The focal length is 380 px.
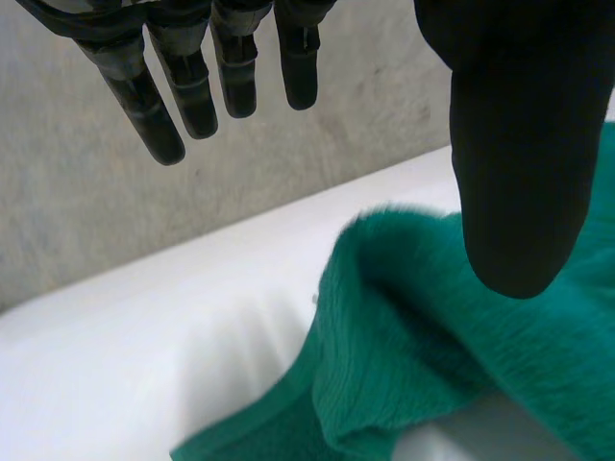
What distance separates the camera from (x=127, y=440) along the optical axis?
264mm

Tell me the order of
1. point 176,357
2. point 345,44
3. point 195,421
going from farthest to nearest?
point 345,44
point 176,357
point 195,421

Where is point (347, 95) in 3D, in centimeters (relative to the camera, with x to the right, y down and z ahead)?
(6.7, -23.6, 64.3)

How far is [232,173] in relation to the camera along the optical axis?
2.027ft

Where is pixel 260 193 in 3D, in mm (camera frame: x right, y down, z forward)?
(-81, -68, 641)

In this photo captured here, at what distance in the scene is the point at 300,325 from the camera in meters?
0.336

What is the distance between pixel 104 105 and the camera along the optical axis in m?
0.538

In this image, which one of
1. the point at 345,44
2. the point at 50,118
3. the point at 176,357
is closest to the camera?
the point at 176,357

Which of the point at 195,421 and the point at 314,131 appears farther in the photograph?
the point at 314,131

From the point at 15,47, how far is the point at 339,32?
458mm

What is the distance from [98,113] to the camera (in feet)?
1.765

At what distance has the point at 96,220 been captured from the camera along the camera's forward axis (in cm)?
57.4

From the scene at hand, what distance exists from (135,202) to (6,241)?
0.186 meters

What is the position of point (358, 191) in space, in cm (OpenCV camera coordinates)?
(8.2, -6.8, 61.2)

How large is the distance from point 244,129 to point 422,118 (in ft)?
1.080

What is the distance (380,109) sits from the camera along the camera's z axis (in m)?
0.666

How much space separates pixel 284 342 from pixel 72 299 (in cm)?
37.9

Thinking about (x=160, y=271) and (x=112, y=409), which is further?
(x=160, y=271)

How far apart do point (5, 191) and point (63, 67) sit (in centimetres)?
19.3

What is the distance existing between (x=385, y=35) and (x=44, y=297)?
2.265 ft

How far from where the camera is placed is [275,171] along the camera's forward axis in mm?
639

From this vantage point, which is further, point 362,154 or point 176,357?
point 362,154

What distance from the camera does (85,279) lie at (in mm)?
589
